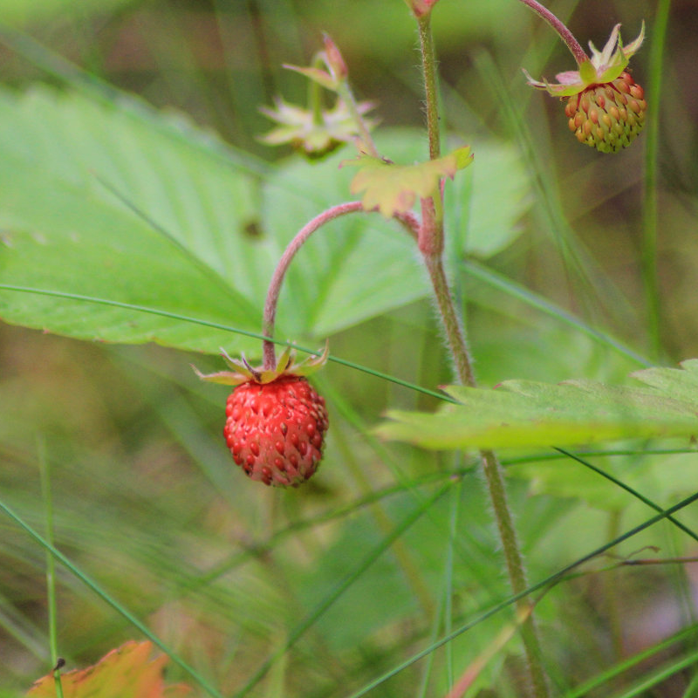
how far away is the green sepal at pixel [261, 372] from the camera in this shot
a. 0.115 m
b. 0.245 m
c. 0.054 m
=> a. 0.115 m
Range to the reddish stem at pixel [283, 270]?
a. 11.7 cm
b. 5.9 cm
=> a. 11.7 cm
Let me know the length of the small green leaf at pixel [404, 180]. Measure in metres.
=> 0.011 m
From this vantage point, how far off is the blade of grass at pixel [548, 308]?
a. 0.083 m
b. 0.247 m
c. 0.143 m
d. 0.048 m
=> c. 0.143 m
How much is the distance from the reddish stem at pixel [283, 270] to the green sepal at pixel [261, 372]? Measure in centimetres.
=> 1.1 cm
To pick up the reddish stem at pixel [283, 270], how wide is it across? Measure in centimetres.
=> 0.1 cm
